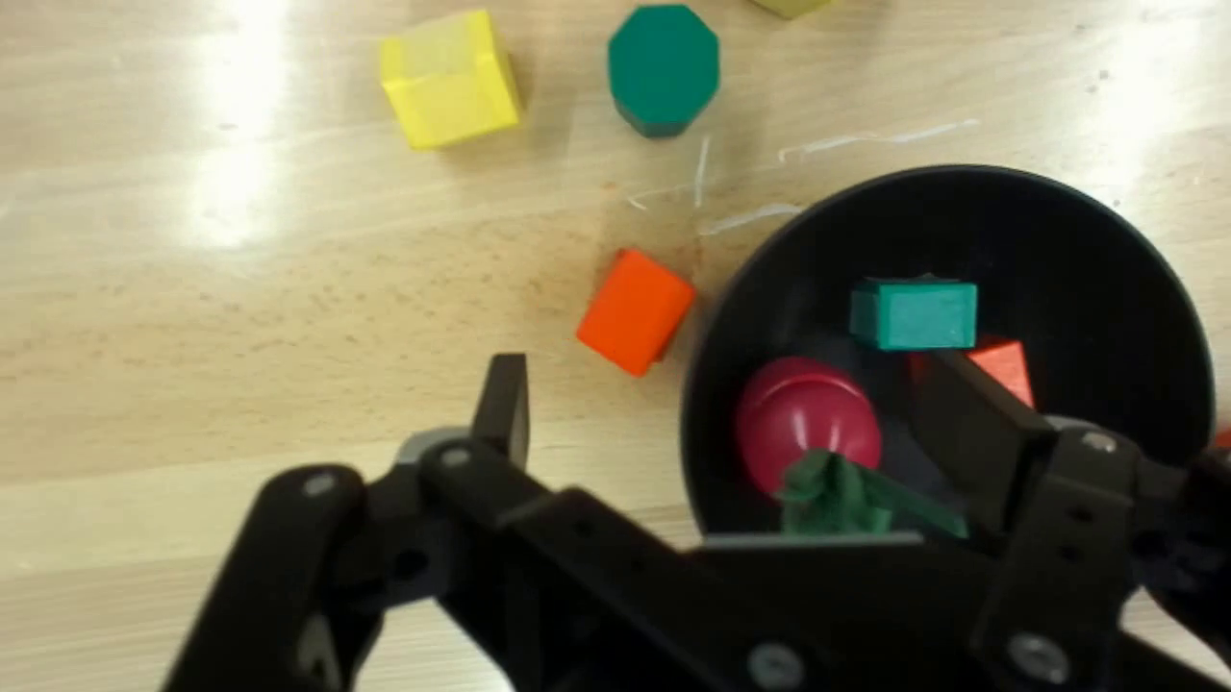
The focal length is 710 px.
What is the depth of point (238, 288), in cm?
29.3
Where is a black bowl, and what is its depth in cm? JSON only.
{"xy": [981, 224], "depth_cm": 25.2}
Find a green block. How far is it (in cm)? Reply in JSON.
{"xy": [912, 315], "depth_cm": 25.2}
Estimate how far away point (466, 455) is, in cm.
11.2
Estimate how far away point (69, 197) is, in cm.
28.8
